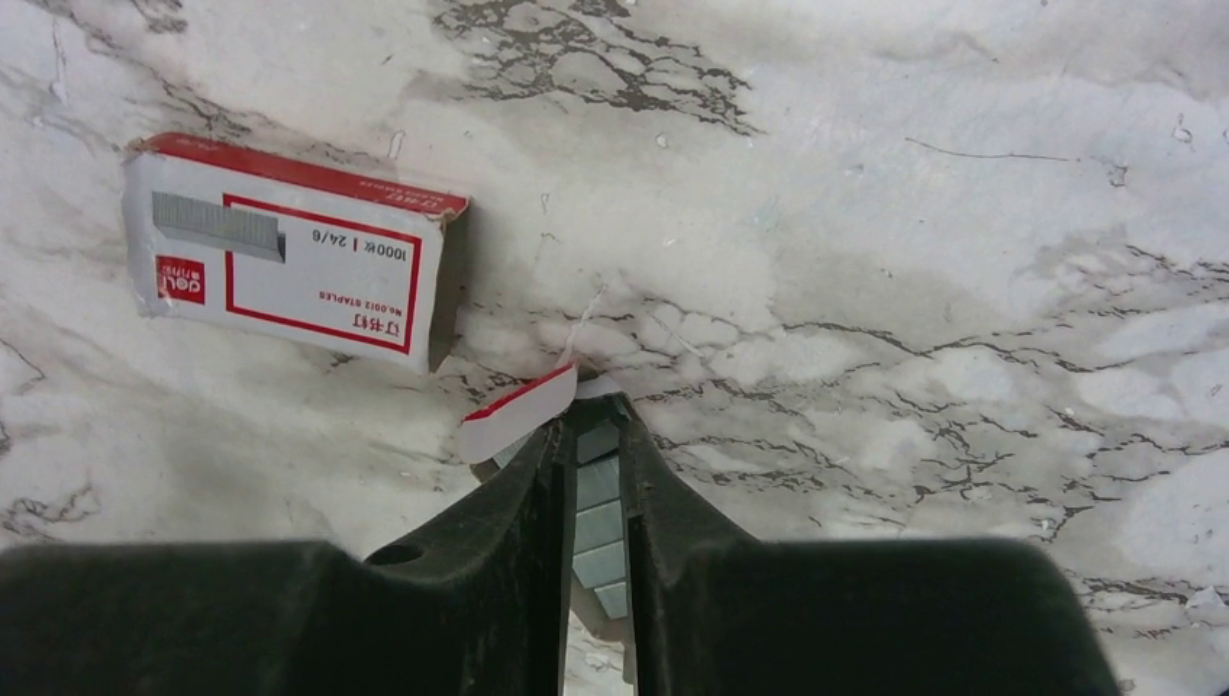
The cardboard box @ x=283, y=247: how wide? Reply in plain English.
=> About 3.9 cm across.
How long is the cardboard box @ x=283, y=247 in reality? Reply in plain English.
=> Maybe 7.0 cm.
